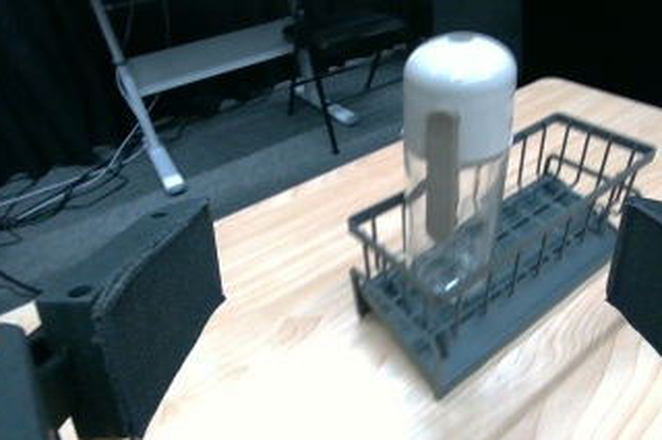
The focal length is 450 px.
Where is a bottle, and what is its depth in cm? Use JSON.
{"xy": [460, 71], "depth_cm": 21.4}
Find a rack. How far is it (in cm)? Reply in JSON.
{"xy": [547, 261], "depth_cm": 37.1}
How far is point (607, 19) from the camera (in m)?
1.087
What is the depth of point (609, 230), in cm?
39.9
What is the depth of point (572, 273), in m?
0.363
